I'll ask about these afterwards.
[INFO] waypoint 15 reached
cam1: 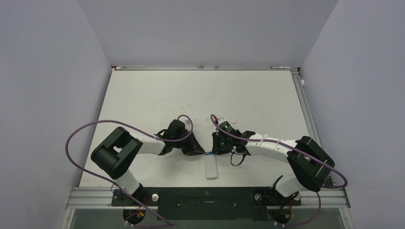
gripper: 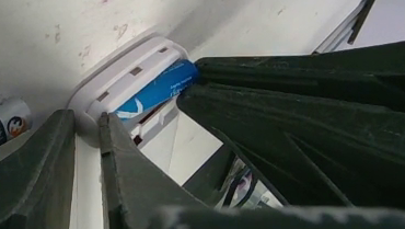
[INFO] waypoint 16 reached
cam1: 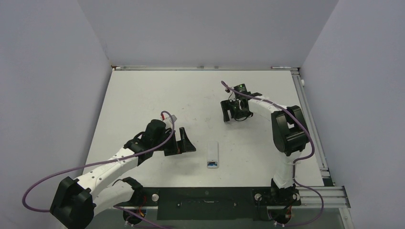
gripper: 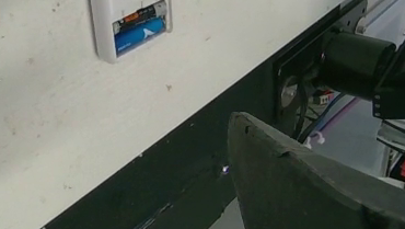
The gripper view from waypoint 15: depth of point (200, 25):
21.3 centimeters
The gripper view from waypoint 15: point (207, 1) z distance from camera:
20.5 centimeters
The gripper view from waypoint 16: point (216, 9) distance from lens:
35.3 centimeters
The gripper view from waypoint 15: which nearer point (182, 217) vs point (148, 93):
point (182, 217)
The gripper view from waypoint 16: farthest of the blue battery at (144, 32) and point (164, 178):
point (164, 178)
